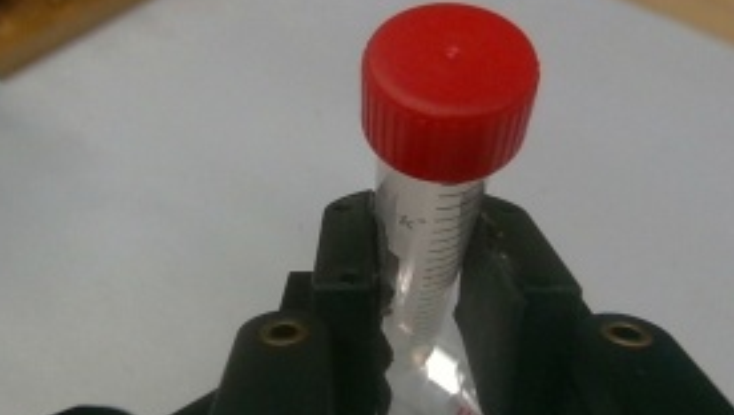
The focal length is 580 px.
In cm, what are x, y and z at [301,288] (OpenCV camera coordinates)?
(-1.0, 1.2, 8.6)

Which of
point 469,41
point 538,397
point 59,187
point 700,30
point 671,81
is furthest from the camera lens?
point 700,30

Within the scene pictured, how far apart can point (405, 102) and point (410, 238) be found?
0.114 feet

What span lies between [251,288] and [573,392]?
0.155 meters

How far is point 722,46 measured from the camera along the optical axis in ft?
0.992

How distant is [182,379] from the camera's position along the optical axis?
7.57 inches

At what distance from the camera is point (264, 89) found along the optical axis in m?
0.277

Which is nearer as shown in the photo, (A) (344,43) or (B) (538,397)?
(B) (538,397)

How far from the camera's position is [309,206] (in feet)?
0.774

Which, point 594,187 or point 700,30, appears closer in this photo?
point 594,187

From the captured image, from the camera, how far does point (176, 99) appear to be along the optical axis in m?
0.271

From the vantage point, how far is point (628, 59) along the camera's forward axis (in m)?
0.294

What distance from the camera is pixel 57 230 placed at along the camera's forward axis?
0.227 metres

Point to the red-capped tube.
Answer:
(440, 190)

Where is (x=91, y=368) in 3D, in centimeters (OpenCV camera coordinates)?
(-9.3, 5.4, 19.4)

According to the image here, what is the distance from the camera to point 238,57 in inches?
11.42

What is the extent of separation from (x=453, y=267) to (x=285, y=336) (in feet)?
0.098

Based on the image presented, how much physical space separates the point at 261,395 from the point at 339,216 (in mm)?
38
